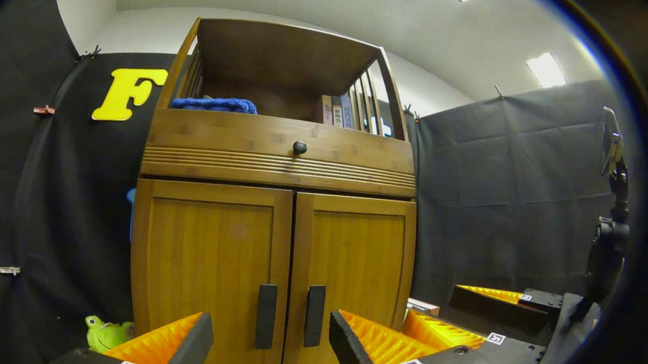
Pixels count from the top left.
Say the depth of the blue cloth at (x=214, y=105). Answer in a sentence.
From the viewpoint of this photo, the blue cloth at (x=214, y=105) is 44.8 cm away.
Estimate the real-world distance between the green toy at (x=107, y=333) and the wooden shoe cabinet at (x=274, y=160). Answer in a sentence.
In the real scene, the green toy at (x=107, y=333) and the wooden shoe cabinet at (x=274, y=160) are separated by 57.5 cm, point to point.
How far is the black vertical handle at (x=266, y=316) away from the blue cloth at (x=214, y=105)? Answer in a sentence.
The distance separating the black vertical handle at (x=266, y=316) and the blue cloth at (x=214, y=105) is roughly 47.1 cm.
